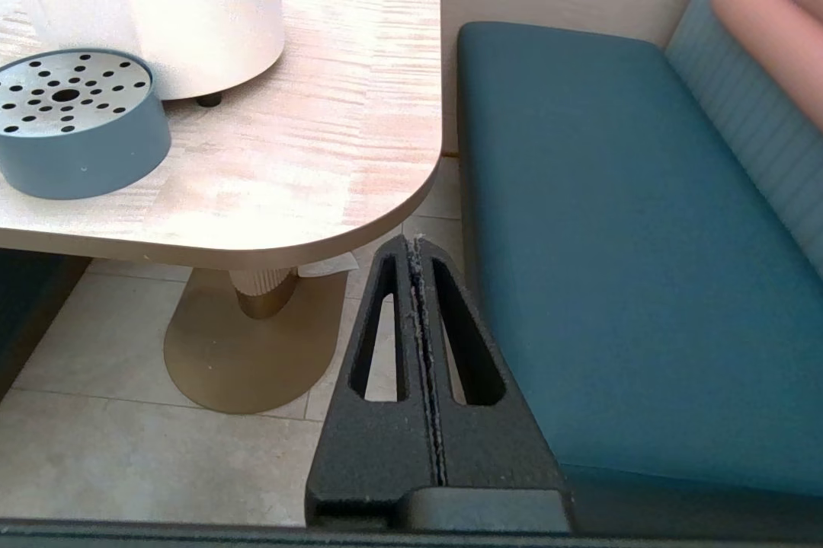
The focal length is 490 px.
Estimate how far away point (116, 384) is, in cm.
102.7
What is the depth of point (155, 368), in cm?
105.3
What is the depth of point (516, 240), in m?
0.726
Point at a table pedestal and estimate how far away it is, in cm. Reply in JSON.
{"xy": [252, 332], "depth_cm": 110.7}
